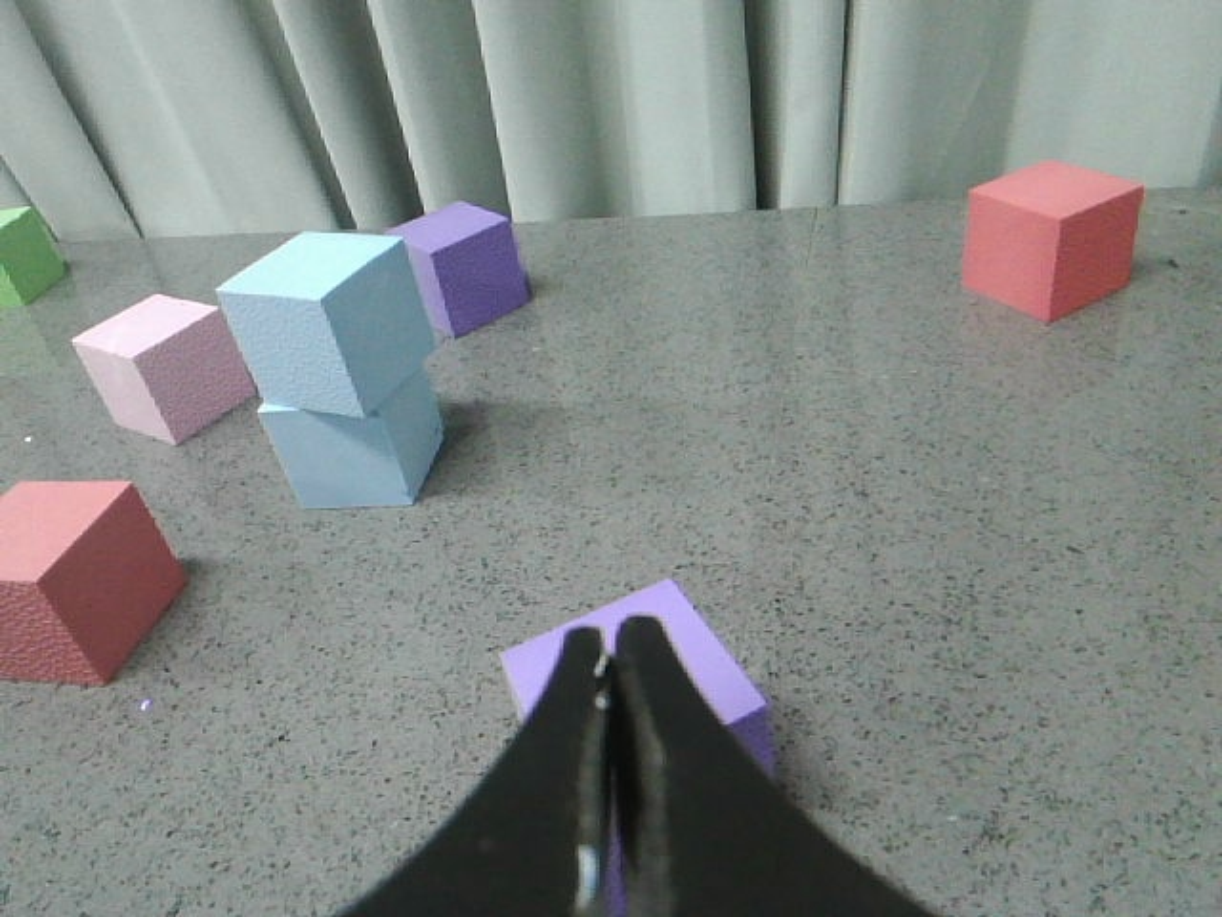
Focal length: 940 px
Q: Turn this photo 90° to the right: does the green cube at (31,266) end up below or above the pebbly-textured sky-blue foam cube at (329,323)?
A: above
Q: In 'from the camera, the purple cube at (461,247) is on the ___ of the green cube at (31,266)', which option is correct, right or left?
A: right
